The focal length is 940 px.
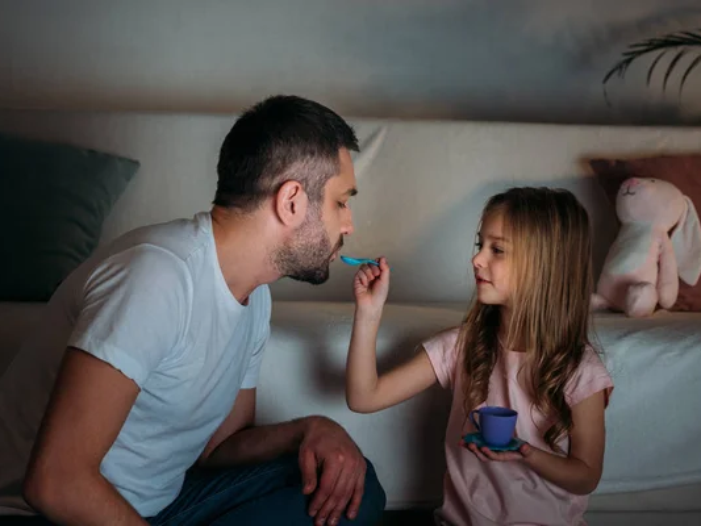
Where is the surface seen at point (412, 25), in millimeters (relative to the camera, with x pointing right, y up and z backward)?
(180, 692, -2753)

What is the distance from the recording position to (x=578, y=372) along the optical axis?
5.04ft

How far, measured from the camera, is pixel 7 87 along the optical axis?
2.71m

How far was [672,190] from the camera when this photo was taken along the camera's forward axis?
2212 millimetres

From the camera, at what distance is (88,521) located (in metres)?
1.07

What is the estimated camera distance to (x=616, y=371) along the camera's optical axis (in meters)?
1.73

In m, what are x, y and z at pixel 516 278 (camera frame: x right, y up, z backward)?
(0.28, -0.03, -1.57)

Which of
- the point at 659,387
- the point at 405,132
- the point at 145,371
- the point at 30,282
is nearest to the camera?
the point at 145,371

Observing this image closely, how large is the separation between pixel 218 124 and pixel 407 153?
48cm

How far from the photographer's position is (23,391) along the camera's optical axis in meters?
1.27

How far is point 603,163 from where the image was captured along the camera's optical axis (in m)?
2.39

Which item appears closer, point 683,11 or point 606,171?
point 606,171

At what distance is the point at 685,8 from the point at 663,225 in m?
1.01

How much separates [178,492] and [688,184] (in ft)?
4.85

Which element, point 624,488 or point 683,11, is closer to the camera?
point 624,488

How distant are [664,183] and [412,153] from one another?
24.7 inches

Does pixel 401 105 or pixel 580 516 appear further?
pixel 401 105

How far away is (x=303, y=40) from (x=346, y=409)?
1.37 metres

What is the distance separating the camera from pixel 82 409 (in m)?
1.05

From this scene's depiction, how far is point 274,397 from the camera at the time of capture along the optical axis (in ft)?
5.67

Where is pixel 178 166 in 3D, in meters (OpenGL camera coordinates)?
(-0.43, 0.24, -2.38)

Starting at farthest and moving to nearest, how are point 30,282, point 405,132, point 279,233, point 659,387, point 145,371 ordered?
point 405,132
point 30,282
point 659,387
point 279,233
point 145,371

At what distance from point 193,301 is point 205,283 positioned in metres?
0.04
